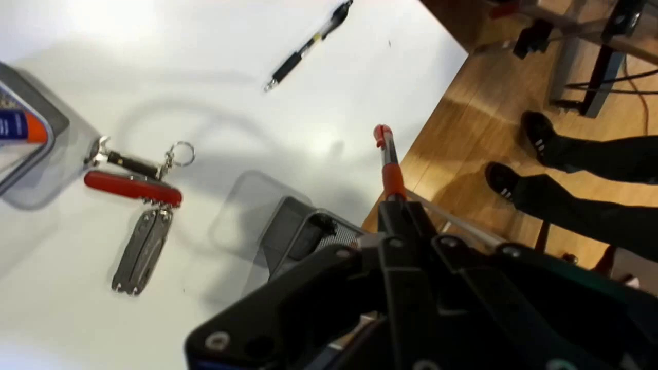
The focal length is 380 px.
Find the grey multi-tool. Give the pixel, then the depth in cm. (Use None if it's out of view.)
(143, 252), 40.0 cm

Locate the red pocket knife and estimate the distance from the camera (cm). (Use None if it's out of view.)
(131, 185), 38.1 cm

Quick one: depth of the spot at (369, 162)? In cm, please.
49.5 cm

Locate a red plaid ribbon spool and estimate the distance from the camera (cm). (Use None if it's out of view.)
None

